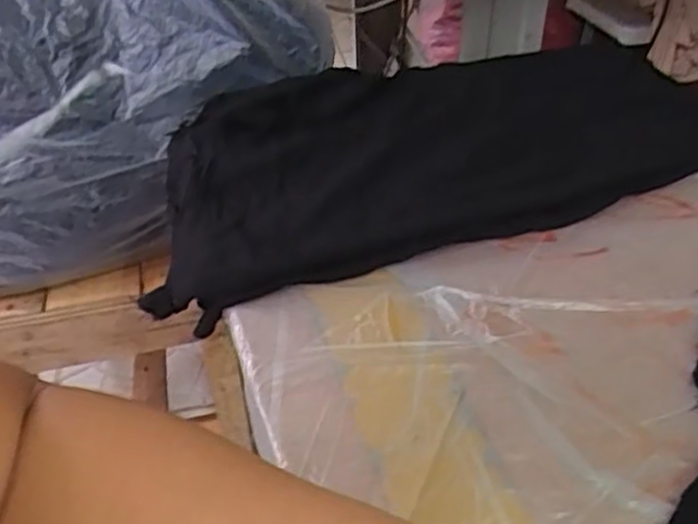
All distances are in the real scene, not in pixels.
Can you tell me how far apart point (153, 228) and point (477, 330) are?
0.437 meters

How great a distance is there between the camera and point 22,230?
729 millimetres

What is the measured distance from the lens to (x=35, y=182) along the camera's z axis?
711 millimetres

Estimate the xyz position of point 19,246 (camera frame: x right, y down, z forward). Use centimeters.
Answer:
(-32.7, -1.5, 73.9)

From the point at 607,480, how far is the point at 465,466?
2.96 inches

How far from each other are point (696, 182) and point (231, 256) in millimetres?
376

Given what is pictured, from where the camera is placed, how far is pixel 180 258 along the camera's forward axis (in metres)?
0.520

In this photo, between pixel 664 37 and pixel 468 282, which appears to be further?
pixel 664 37

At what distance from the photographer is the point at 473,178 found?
1.911 ft

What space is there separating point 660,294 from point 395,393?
202mm

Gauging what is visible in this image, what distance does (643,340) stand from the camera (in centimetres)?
45.5

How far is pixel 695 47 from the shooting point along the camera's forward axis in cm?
120.2

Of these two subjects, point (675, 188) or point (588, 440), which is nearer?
point (588, 440)

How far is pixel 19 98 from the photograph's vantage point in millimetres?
682

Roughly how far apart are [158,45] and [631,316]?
0.498 m

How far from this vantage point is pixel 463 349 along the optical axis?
0.450 m

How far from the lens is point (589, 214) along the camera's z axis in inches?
22.02

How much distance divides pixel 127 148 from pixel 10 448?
50.2 centimetres

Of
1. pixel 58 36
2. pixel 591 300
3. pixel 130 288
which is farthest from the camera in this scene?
pixel 130 288

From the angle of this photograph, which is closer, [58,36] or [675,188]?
[675,188]

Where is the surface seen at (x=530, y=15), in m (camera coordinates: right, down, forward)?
(0.257, -0.348, 1.012)

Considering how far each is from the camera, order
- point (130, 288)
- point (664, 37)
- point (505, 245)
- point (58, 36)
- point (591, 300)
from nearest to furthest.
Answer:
point (591, 300) < point (505, 245) < point (58, 36) < point (130, 288) < point (664, 37)

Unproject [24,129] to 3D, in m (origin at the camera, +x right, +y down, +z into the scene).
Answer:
(-0.301, -0.124, 0.692)
